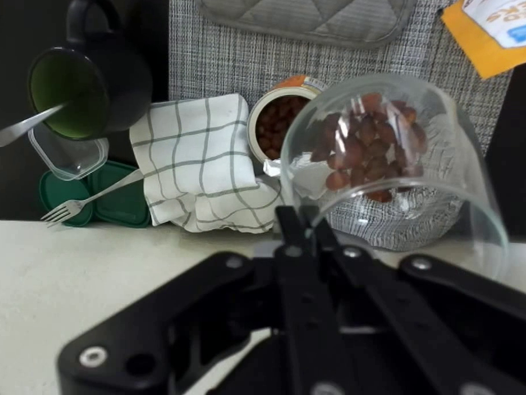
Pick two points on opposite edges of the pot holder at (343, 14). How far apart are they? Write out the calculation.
Actual span ≈ 19.5 cm
Opposite edges: (205, 15), (410, 15)
Span in the image = 410 - 205 = 205 px
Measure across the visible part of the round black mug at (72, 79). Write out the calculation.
Actual span ≈ 11.5 cm
Opposite edges: (31, 103), (132, 46)
Span in the image = √((132 - 31)² + (103 - 46)²) = 116 px
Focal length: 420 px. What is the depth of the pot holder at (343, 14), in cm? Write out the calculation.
Distance = focal length × actual span / span in the image = 420 × 19.5 / 205 = 40.0 cm
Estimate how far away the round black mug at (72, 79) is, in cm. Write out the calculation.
Distance = focal length × actual span / span in the image = 420 × 11.5 / 116 = 41.6 cm
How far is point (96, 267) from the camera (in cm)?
53.5
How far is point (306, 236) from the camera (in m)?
0.144
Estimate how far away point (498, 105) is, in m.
0.397
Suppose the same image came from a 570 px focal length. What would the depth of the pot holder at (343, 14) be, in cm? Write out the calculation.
Distance = focal length × actual span / span in the image = 570 × 19.5 / 205 = 54.2 cm
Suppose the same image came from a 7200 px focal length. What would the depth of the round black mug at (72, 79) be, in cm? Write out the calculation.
Distance = focal length × actual span / span in the image = 7200 × 11.5 / 116 = 713.8 cm
